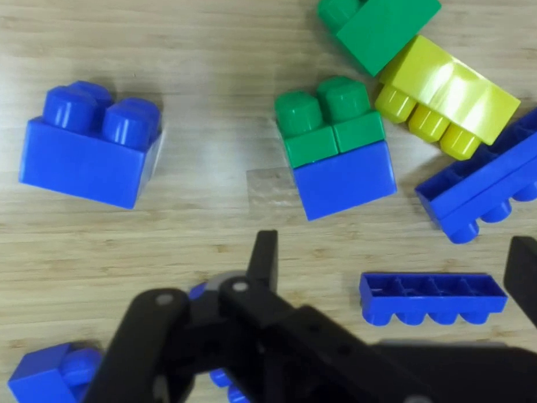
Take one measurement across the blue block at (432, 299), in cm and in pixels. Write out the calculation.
Physical size ≈ 12.9 cm
Edges: (361, 299), (506, 299)
Size in pixels = 506 - 361 = 145 px
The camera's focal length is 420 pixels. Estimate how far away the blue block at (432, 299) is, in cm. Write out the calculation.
Distance from the camera = focal length × physical size / size in pixels = 420 × 12.9 / 145 = 37.4 cm
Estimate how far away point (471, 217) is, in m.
0.338
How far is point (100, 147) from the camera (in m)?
0.250
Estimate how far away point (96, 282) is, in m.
0.337
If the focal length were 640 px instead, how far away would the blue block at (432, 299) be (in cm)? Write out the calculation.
Distance from the camera = focal length × physical size / size in pixels = 640 × 12.9 / 145 = 56.9 cm
